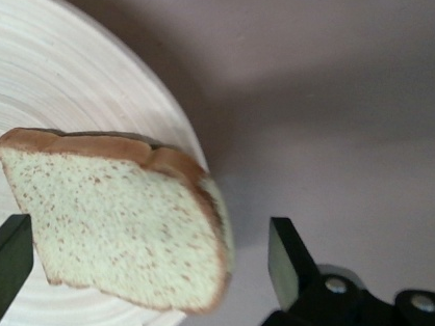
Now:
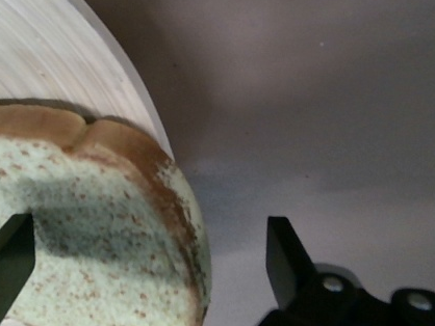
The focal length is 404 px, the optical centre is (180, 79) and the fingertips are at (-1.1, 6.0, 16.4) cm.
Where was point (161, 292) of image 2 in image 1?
[200, 260]
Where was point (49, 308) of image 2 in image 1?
[120, 277]
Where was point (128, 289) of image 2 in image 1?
[178, 259]
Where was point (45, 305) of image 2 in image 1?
[117, 275]
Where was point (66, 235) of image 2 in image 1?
[137, 222]
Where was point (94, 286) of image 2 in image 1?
[154, 258]
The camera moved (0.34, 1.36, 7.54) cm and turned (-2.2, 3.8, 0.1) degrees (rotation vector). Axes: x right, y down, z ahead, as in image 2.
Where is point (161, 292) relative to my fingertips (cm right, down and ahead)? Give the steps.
Match in image 1: (200, 260)
Lens distortion: small
Corrected for the turn = (200, 260) rotated by (2.2, -3.8, -0.1) degrees = (173, 241)
Parallax in y = 241 - 292 = -51 px
Pixels from centre = 241 - 79 = 162 px
Depth = (focal length * move down - pixels from centre * move ahead) / parallax = (404 * 1.36 - 162 * 7.54) / (-51) = (549.44 - 1221.48) / (-51) = -672.04 / (-51) = 13.2 cm
Right of the camera = (x - centre x) * depth / focal length = (161 - 180) * 13.2 / 404 = -0.6 cm
Down from the camera = (y - centre y) * depth / focal length = (292 - 79) * 13.2 / 404 = 7.0 cm
From the fingertips = (right, down, depth) - fingertips = (-0.6, 7.0, 13.2) - (-1.1, 6.0, 16.4) = (0.5, 1.0, -3.2) cm
Between the fingers? maybe
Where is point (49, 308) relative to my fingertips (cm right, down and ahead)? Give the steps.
Match in image 1: (120, 277)
Lens distortion: small
Corrected for the turn = (120, 277) rotated by (2.2, -3.8, -0.1) degrees = (94, 260)
Parallax in y = 260 - 308 = -48 px
Pixels from centre = 260 - 79 = 181 px
Depth = (focal length * move down - pixels from centre * move ahead) / parallax = (404 * 1.36 - 181 * 7.54) / (-48) = (549.44 - 1364.74) / (-48) = -815.3 / (-48) = 17.0 cm
Right of the camera ~ -5.6 cm
Down from the camera ~ 9.8 cm
From the fingertips = (right, down, depth) - fingertips = (-5.6, 9.8, 17.0) - (-1.1, 6.0, 16.4) = (-4.5, 3.8, 0.6) cm
Between the fingers? no
